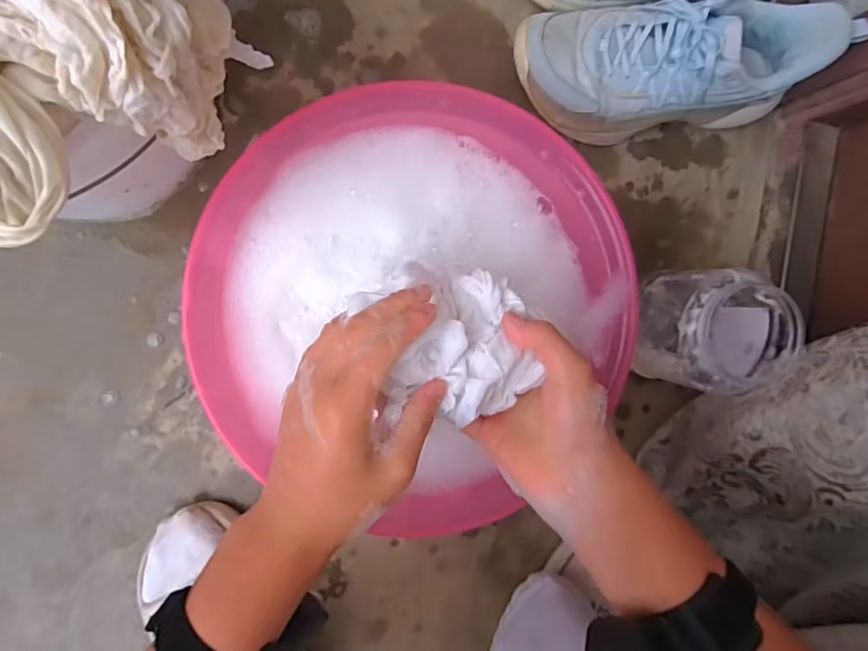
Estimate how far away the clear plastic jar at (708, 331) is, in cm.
48.4
